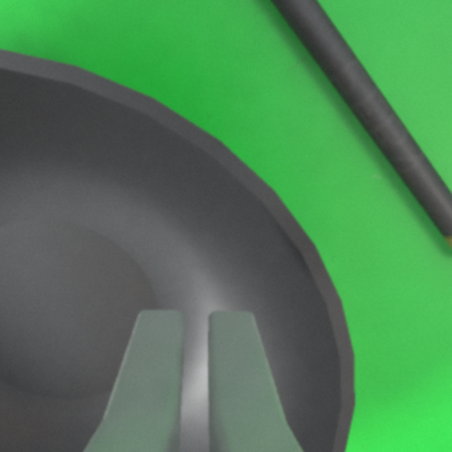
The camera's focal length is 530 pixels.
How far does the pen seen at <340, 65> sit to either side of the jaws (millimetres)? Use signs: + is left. -33
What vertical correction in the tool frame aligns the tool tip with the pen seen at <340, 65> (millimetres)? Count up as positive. 40
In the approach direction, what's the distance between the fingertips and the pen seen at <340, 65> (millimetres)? 53
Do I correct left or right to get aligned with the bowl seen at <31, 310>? left
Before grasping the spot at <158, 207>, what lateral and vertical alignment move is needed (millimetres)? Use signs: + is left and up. (10, 6)
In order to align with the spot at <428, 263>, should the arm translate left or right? right
